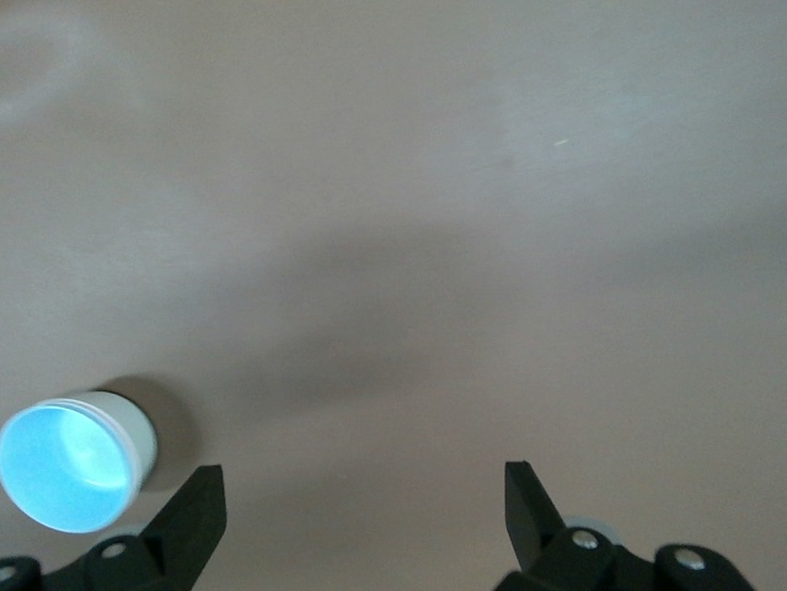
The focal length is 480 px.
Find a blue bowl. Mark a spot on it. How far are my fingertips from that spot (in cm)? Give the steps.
Where the fingertips would meet: pixel (365, 470), depth ≈ 16.4 cm
Blue bowl: pixel (68, 466), depth ≈ 42.9 cm
Forward = object depth − fingertip depth = 42.9 − 16.4 = 26.5 cm
Right of the fingertips ≈ -28.8 cm
Down from the fingertips ≈ 9.4 cm
Distance = √(forward² + right² + down²) = √(26.5² + (-28.8)² + 9.4²) = 40.2 cm
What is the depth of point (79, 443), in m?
0.429
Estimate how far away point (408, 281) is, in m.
0.401
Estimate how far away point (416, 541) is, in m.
0.450
